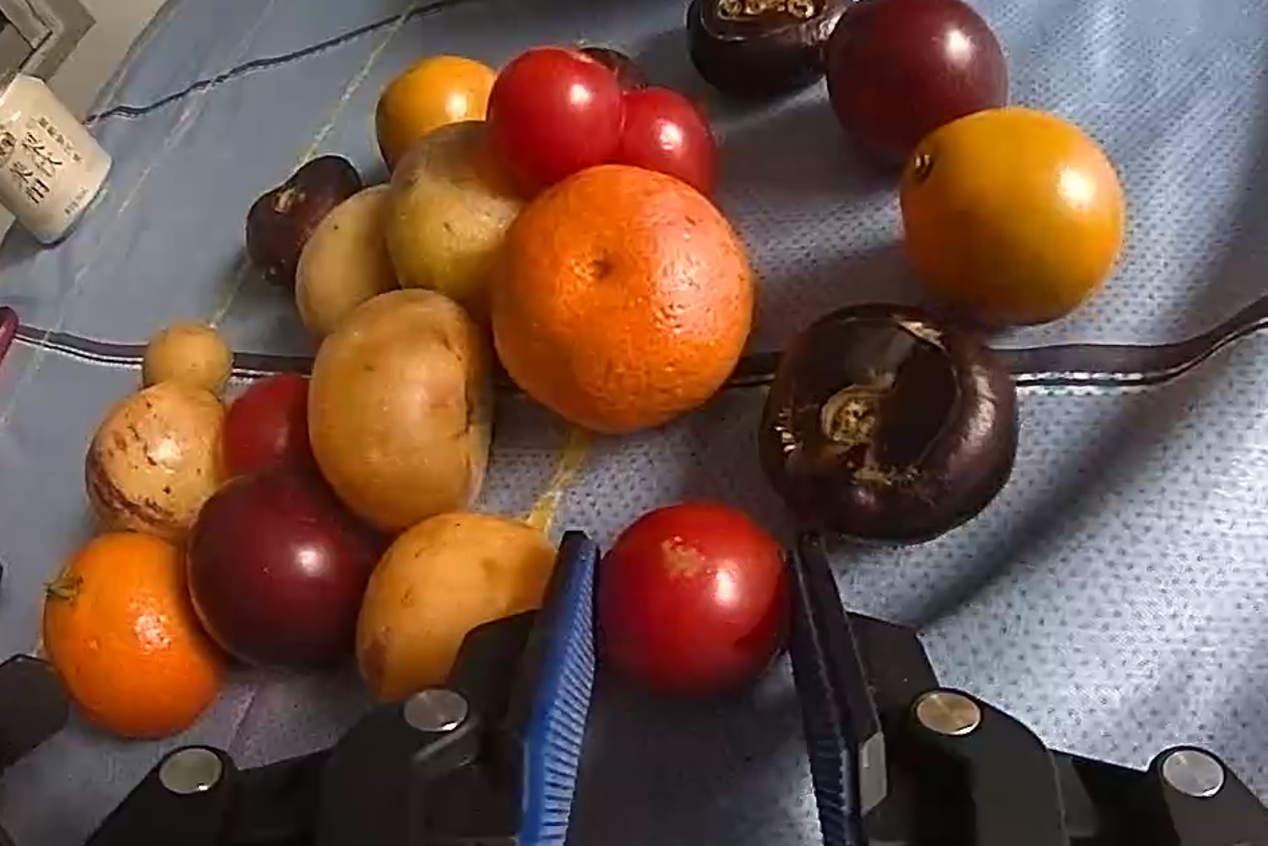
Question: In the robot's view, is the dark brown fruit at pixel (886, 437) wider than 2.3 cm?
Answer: yes

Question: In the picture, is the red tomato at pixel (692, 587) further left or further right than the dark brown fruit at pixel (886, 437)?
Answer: left

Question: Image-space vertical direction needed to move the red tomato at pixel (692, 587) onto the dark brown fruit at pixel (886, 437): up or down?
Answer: up

